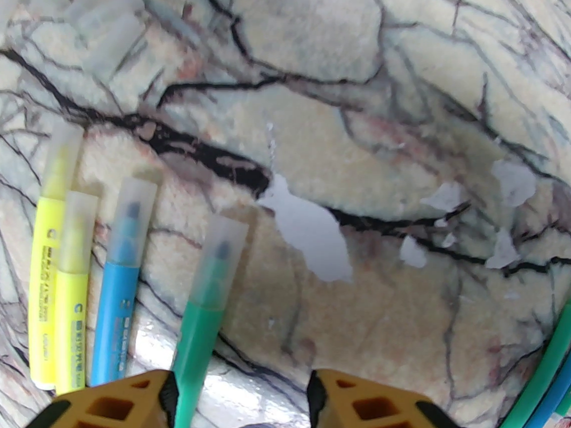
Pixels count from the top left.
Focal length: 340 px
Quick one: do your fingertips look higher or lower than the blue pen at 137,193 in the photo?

lower

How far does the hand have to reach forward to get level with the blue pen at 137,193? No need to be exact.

6 cm

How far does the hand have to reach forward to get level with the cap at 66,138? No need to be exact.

8 cm

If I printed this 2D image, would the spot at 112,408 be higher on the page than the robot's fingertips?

no

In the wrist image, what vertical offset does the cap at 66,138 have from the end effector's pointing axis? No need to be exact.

4 cm up

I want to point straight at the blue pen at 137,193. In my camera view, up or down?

up

